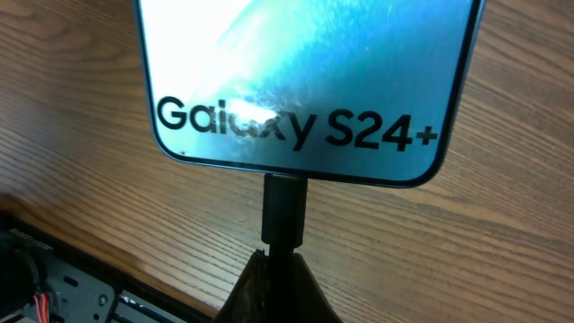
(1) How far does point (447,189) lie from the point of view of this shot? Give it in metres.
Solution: It's 0.247 m away.
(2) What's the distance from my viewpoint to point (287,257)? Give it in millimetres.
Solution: Maybe 87 mm.
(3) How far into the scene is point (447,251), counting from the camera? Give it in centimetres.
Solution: Roughly 25.1 cm from the viewpoint.
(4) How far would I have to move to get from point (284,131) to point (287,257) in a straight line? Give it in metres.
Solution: Just about 0.039 m.
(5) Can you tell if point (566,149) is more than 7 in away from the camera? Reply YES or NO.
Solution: YES
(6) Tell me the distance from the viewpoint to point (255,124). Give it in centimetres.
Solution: Approximately 7.4 cm.
